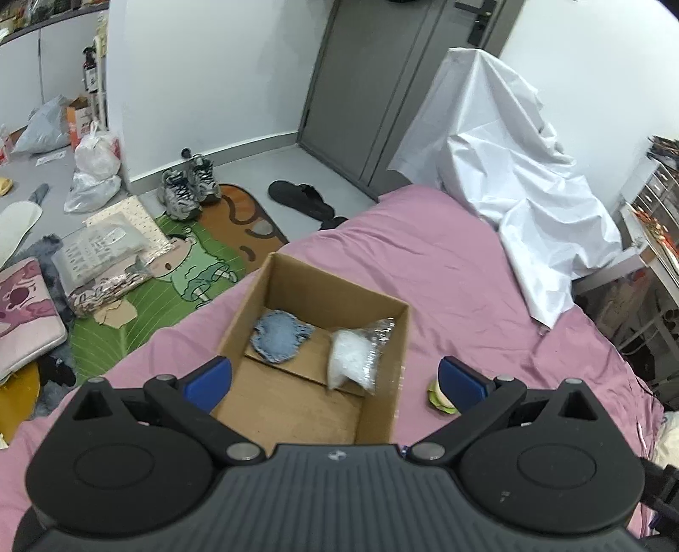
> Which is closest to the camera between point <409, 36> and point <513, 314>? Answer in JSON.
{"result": "point <513, 314>"}
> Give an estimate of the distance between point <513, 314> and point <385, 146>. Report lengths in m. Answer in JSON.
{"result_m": 1.009}
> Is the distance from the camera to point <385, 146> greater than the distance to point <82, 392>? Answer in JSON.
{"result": true}
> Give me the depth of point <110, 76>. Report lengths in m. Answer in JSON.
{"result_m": 0.733}
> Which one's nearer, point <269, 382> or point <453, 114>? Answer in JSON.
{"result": "point <269, 382>"}
